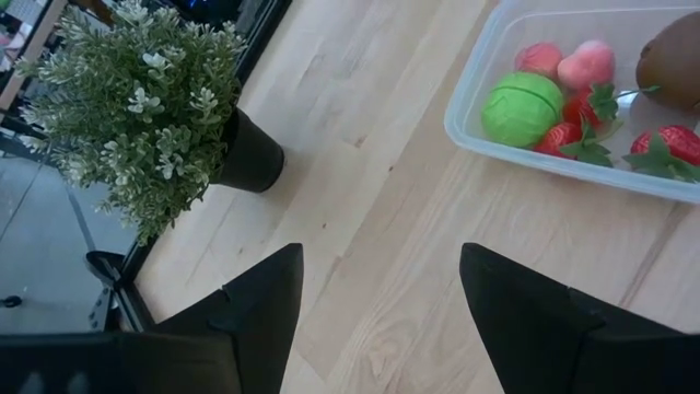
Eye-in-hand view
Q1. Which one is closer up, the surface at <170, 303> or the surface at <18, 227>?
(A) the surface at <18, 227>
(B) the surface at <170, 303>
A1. B

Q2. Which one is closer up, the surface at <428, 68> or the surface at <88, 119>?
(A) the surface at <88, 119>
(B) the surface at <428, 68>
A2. A

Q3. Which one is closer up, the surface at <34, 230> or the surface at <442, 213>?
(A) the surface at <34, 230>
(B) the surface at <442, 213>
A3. B

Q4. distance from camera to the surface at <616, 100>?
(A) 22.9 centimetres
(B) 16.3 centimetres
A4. A

